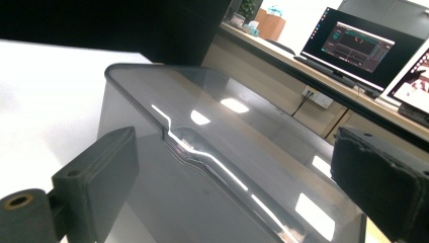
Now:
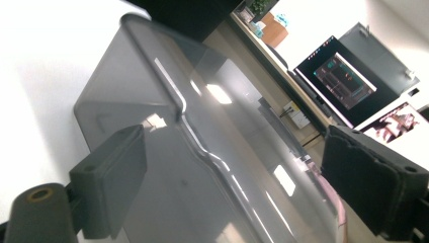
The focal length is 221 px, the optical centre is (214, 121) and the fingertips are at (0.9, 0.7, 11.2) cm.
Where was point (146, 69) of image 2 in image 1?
[135, 107]
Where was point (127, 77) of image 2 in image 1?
[124, 117]
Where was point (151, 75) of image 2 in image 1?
[140, 110]
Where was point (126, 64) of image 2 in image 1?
[120, 107]
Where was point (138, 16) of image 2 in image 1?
[120, 64]
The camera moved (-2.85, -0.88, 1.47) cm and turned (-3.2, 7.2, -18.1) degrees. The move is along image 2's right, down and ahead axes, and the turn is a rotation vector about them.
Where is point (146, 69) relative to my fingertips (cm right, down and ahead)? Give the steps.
Same point in image 1: (135, 107)
Lens distortion: small
Corrected for the turn = (135, 107) rotated by (3.2, -7.2, 18.1) degrees = (113, 64)
Disparity in x = 113 - 146 = -33 px
Pixels from centre = 113 - 214 = -101 px
Depth = (focal length * move right - pixels from centre * move ahead) / disparity = (221 * (-2.85) - (-101) * 1.47) / (-33) = (-629.85 - (-148.47)) / (-33) = -481.38 / (-33) = 14.6 cm
Right of the camera = (x - centre x) * depth / focal length = (146 - 214) * 14.6 / 221 = -4.5 cm
Down from the camera = (y - centre y) * depth / focal length = (69 - 121) * 14.6 / 221 = -3.4 cm
From the fingertips = (right, down, depth) - fingertips = (-4.5, -3.4, 14.6) - (0.9, 0.7, 11.2) = (-5.4, -4.1, 3.4) cm
If I closed now, would that point be between the fingertips? no
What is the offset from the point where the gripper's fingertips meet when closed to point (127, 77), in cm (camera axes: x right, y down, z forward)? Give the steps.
Same point in image 1: (124, 117)
Lens distortion: small
Corrected for the turn = (124, 117) rotated by (3.2, -7.2, 18.1) degrees = (98, 70)
Disparity in x = 98 - 127 = -29 px
Pixels from centre = 98 - 214 = -116 px
Depth = (focal length * move right - pixels from centre * move ahead) / disparity = (221 * (-2.85) - (-116) * 1.47) / (-29) = (-629.85 - (-170.52)) / (-29) = -459.33 / (-29) = 15.8 cm
Right of the camera = (x - centre x) * depth / focal length = (127 - 214) * 15.8 / 221 = -6.2 cm
Down from the camera = (y - centre y) * depth / focal length = (77 - 121) * 15.8 / 221 = -3.1 cm
From the fingertips = (right, down, depth) - fingertips = (-6.2, -3.1, 15.8) - (0.9, 0.7, 11.2) = (-7.1, -3.8, 4.6) cm
If I closed now, would that point be between the fingertips? no
